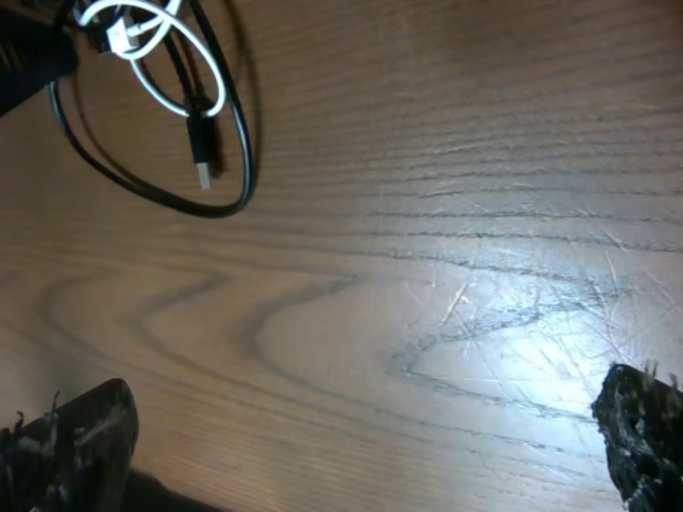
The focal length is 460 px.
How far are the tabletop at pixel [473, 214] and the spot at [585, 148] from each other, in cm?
The distance is about 4.5 centimetres.
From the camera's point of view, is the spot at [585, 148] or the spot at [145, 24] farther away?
It's the spot at [145, 24].
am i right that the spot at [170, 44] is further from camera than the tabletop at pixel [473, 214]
yes
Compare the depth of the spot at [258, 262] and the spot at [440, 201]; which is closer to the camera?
The spot at [440, 201] is in front.
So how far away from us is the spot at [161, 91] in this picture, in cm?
I'd say 23.1 centimetres.
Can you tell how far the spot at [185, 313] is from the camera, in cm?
That's 28.8 centimetres.
